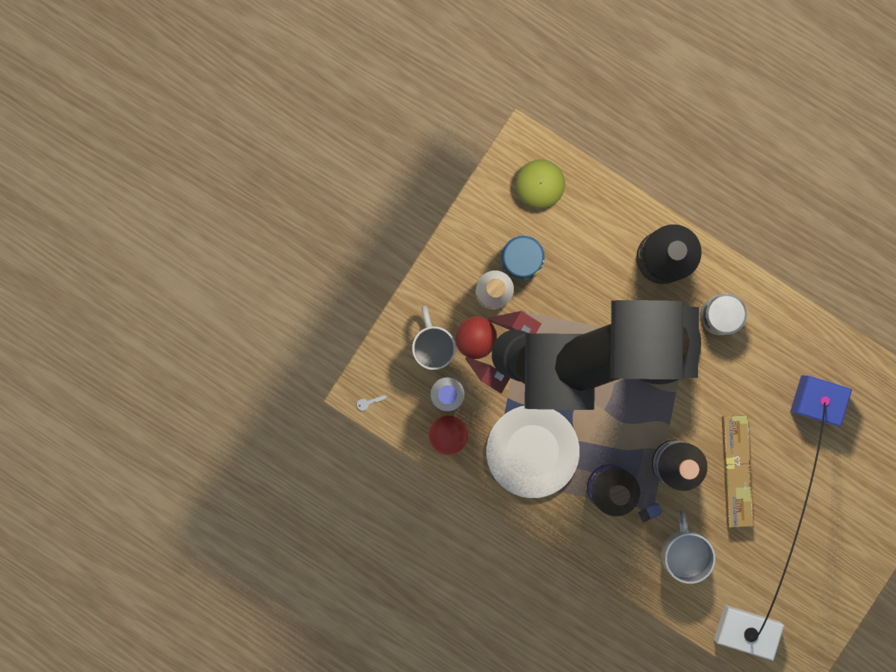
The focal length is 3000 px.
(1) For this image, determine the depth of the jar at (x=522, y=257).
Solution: 4.81 m
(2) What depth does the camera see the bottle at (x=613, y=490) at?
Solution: 4.63 m
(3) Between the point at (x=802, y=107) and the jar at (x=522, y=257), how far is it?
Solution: 0.98 m
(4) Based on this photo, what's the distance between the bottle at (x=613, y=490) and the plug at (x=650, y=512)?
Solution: 0.30 m
